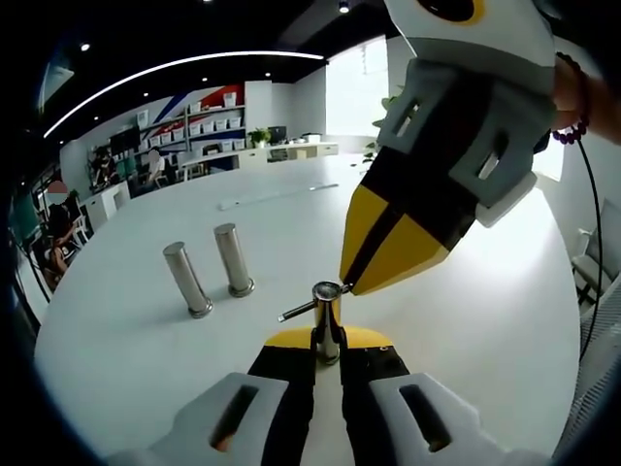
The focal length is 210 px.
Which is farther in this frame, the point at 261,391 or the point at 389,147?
the point at 389,147

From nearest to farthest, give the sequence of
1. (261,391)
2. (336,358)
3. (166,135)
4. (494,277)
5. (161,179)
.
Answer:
(261,391) < (336,358) < (494,277) < (161,179) < (166,135)

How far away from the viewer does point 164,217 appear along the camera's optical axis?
364mm

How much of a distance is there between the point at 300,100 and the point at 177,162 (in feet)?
11.312

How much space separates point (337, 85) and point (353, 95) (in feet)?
1.987

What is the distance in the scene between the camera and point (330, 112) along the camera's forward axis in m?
3.779

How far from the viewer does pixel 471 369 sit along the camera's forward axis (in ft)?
0.304

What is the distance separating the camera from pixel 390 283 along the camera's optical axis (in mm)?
82

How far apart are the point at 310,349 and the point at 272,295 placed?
10.4cm

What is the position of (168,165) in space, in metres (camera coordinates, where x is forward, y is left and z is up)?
(3.062, 3.088, 1.413)

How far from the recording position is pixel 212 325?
13.9 cm

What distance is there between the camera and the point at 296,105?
15.607 ft

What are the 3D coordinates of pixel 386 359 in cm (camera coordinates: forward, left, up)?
(6.9, -2.6, -4.9)

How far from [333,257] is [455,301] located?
0.138 meters

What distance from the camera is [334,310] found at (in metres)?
0.093

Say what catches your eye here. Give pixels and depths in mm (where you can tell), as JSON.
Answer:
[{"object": "short silver metal pin", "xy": [327, 321], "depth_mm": 97}, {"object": "thin steel cotter pin", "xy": [296, 311]}]

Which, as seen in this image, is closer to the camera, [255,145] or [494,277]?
[494,277]

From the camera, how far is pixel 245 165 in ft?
8.395
